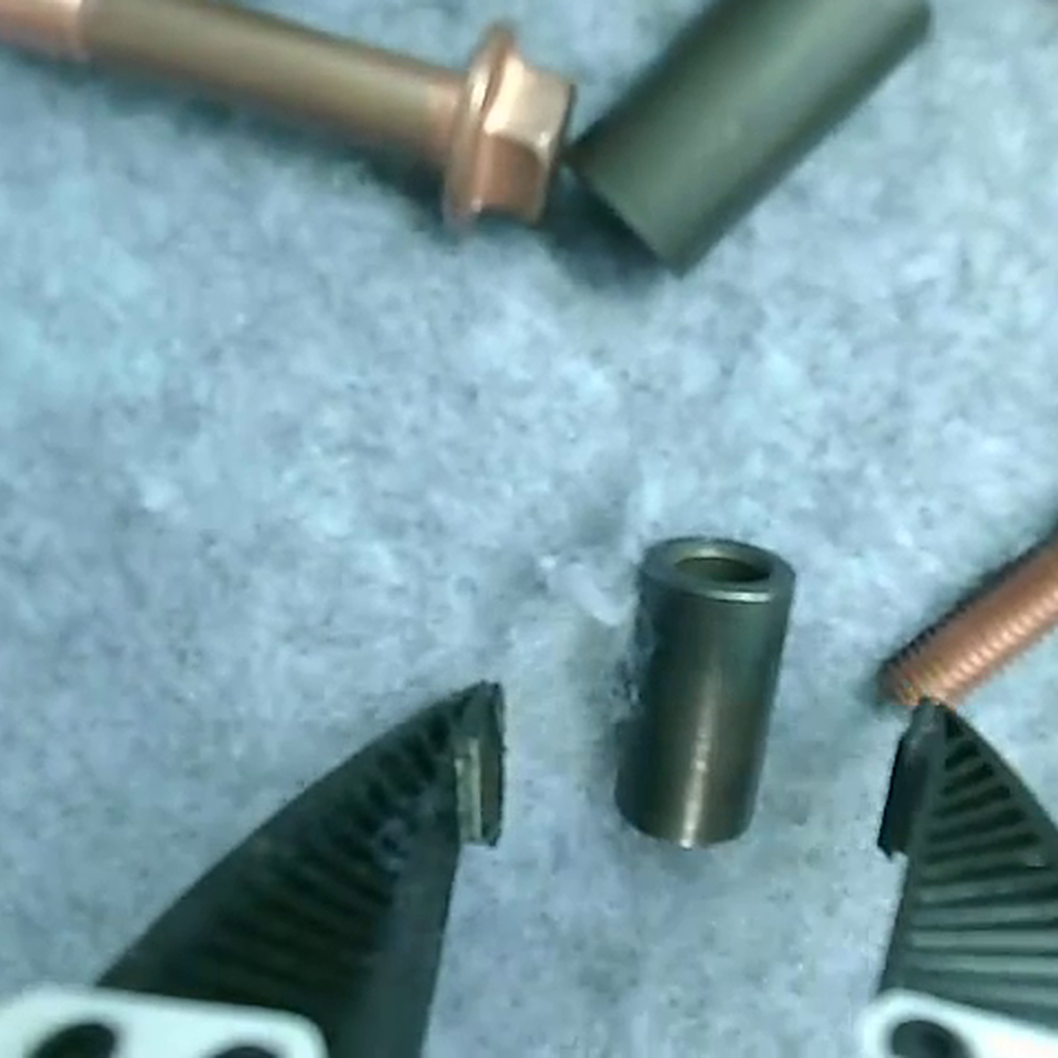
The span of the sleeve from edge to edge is 1.7 cm.
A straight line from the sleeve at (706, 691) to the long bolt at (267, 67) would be 7.9 cm long.
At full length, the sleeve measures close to 3.7 cm.
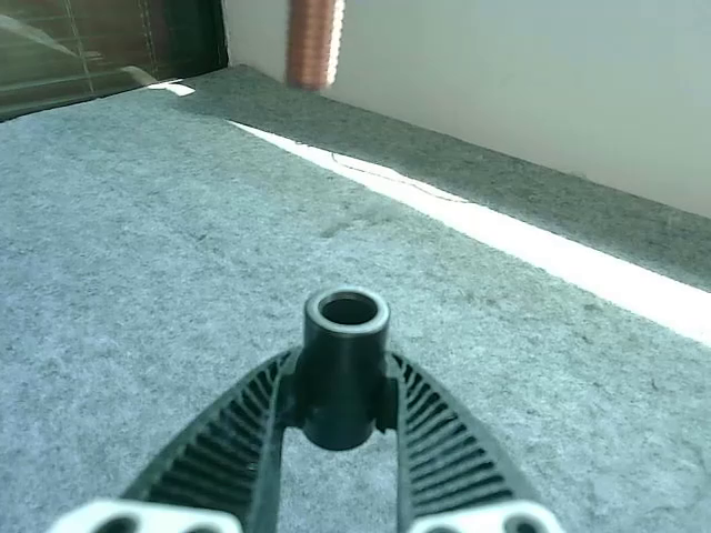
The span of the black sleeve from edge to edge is 2.1 cm.
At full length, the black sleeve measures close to 3.9 cm.
